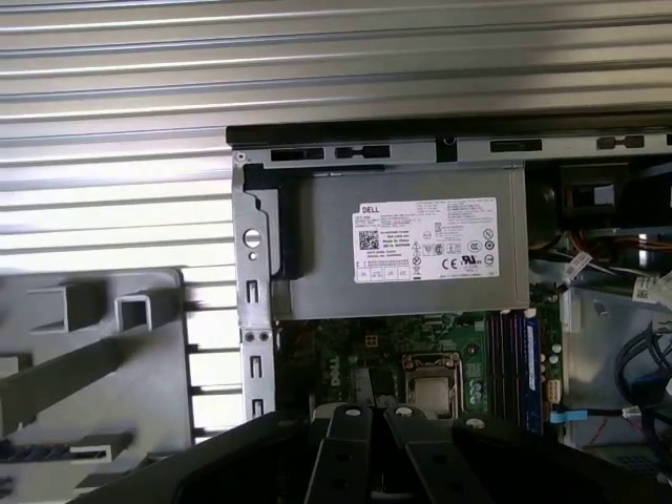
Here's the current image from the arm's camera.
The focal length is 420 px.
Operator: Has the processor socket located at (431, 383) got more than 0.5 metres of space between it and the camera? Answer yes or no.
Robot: No.
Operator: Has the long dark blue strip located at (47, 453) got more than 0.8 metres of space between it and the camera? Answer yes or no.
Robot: No.
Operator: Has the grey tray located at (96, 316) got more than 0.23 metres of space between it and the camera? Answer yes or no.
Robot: Yes.
